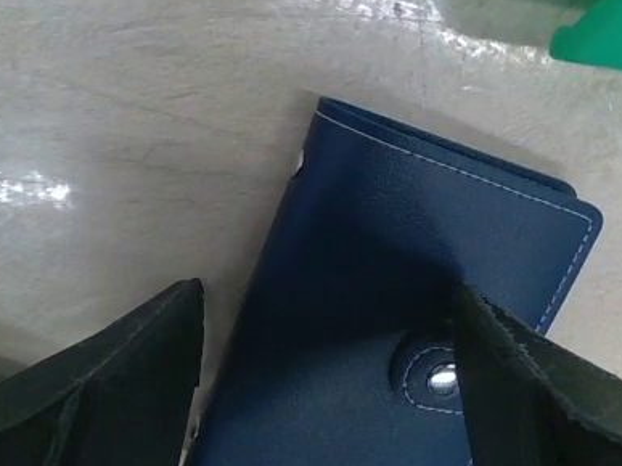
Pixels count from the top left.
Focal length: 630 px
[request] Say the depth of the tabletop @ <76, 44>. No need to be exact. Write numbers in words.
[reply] thirteen centimetres
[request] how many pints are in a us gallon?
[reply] 8 pints
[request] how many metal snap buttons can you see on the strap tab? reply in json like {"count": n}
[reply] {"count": 1}
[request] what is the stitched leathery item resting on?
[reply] it's resting on a pale, shiny flat surface.
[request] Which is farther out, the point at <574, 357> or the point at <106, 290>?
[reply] the point at <106, 290>
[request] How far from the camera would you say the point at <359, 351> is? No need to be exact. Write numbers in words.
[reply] fifteen centimetres
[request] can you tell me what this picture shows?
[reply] a dark blue leather-like wallet or case with pale stitching and a snap closure lies on a light surface between two black gripper fingers, with something green in the top right corner.
